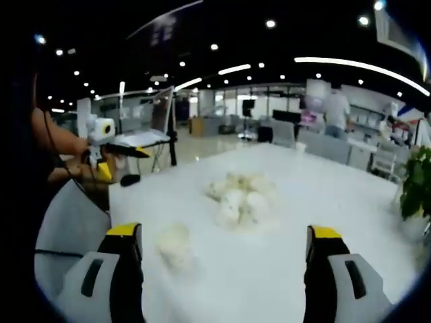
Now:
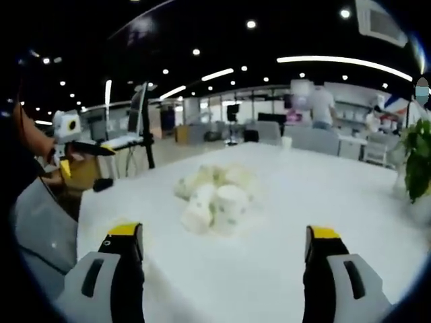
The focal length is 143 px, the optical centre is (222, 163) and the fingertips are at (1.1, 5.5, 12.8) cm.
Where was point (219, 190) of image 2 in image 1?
[248, 198]
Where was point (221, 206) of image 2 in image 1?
[249, 210]
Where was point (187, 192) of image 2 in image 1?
[217, 195]
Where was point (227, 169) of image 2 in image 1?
[250, 178]
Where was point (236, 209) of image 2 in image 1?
[260, 213]
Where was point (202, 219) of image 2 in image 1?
[233, 219]
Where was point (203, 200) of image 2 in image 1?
[234, 204]
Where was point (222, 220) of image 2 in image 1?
[248, 220]
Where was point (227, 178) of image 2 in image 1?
[251, 185]
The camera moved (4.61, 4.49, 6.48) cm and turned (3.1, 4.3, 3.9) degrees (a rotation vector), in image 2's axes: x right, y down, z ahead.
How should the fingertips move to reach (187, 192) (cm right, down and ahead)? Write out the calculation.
In image 1: (217, 195)
Lens distortion: too large to triangulate
Estimated depth: about 34.7 cm
Right of the camera: about -8.8 cm
Down from the camera: about 7.4 cm
From the fingertips = (right, down, depth) - fingertips = (-8.8, 7.4, 34.7) - (1.1, 5.5, 12.8) = (-9.9, 1.9, 21.9) cm
Is that point where the fingertips would close? no
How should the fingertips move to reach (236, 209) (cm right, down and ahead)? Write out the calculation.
In image 1: (260, 213)
Lens distortion: too large to triangulate
Estimated depth: about 22.7 cm
Right of the camera: about 2.3 cm
Down from the camera: about 7.7 cm
From the fingertips = (right, down, depth) - fingertips = (2.3, 7.7, 22.7) - (1.1, 5.5, 12.8) = (1.2, 2.2, 9.9) cm
Is that point where the fingertips would close? no
